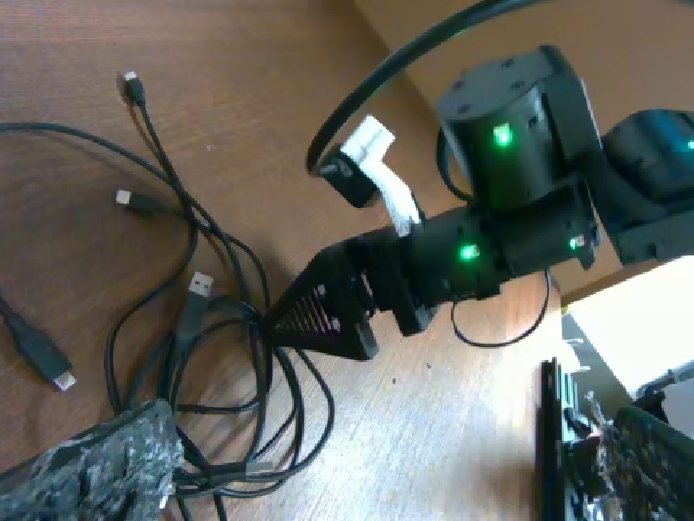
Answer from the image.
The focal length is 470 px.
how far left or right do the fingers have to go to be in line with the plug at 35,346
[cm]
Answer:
Left by 17.0cm.
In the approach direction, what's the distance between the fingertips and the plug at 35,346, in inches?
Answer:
4.2in.
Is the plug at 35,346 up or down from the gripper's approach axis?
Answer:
Down.
